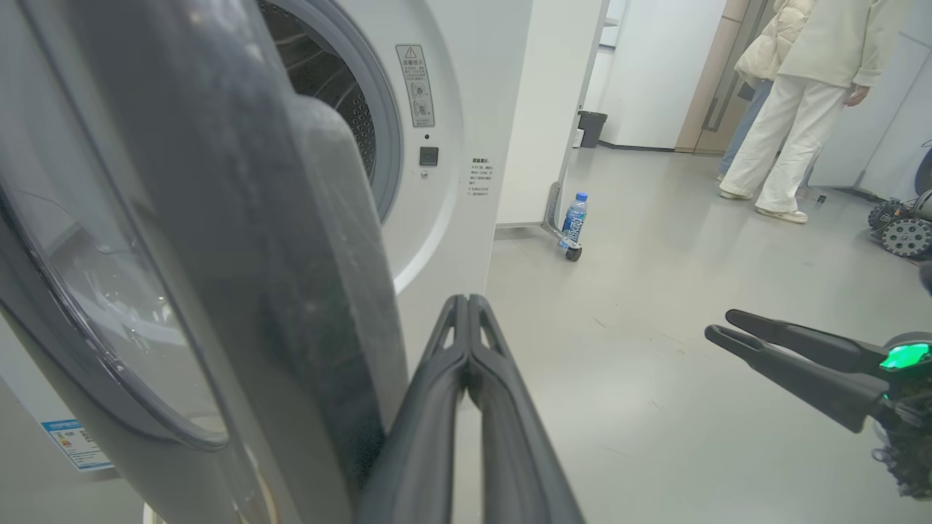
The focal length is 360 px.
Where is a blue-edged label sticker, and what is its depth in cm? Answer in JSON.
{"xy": [69, 435], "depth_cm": 38.9}
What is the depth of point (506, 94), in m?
0.373
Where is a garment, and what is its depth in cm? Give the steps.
Location: (801, 110)
Opposite edges: (753, 124), (814, 153)
Apparent span = √((814 - 753)² + (153 - 124)²) = 68 px
Physical span ≈ 35.5 cm
Distance = focal length · physical span / apparent span = 360 · 35.5 / 68 = 187.9 cm
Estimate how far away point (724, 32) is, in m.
2.887
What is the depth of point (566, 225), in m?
1.300
